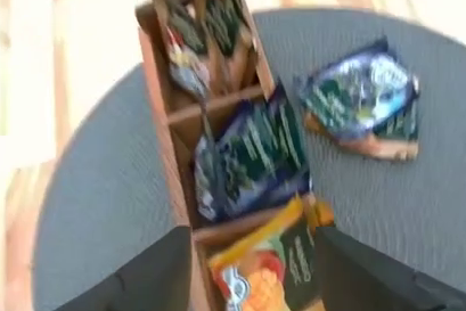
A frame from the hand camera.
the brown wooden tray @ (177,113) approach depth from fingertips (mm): 137
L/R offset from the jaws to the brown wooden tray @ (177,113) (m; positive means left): 0.039
